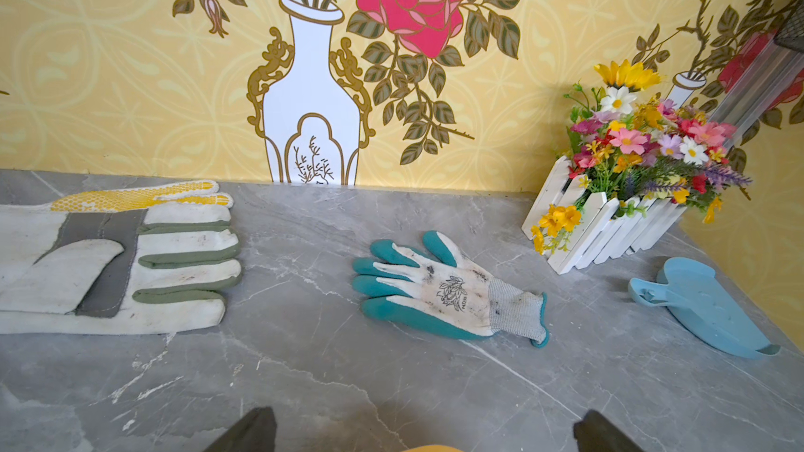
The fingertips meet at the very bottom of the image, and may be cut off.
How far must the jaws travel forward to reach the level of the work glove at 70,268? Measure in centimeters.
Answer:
18.8 centimeters
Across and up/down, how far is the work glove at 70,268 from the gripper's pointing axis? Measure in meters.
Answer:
Left: 0.320 meters / down: 0.057 meters
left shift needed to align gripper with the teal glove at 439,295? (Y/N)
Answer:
N
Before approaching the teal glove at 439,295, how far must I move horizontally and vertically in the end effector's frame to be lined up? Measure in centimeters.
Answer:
Right: 2.3 centimeters / down: 11.3 centimeters
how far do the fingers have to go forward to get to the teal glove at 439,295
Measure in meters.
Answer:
0.228 meters
